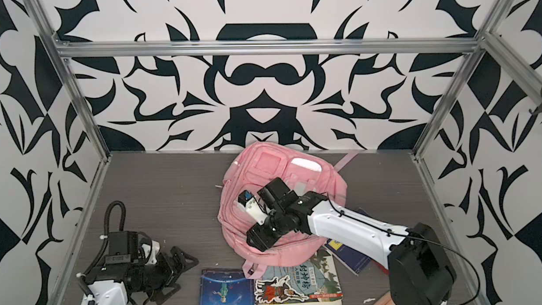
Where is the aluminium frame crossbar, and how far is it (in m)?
(61, 48), 0.950 m
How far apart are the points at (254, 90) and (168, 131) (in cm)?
35.3
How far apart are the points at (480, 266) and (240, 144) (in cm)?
85.7
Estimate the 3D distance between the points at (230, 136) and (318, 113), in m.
0.330
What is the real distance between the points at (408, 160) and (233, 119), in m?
0.675
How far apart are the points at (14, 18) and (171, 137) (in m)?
0.562
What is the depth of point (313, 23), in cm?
92.8
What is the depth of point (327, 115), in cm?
117.7
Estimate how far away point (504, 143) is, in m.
0.875
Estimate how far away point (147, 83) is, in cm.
107.0
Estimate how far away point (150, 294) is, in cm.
76.6
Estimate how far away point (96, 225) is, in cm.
106.2
